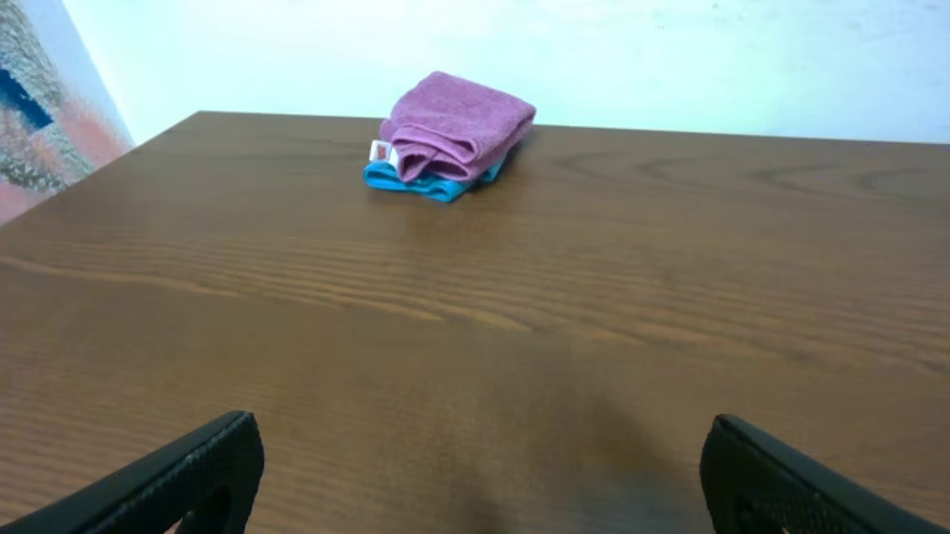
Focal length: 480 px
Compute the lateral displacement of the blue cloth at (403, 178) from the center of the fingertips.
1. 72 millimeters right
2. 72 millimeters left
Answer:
2
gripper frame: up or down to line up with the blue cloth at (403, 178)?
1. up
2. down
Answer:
2
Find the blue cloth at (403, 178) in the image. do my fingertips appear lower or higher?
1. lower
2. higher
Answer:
1
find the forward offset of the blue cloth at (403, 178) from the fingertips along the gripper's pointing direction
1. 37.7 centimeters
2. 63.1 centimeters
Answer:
1
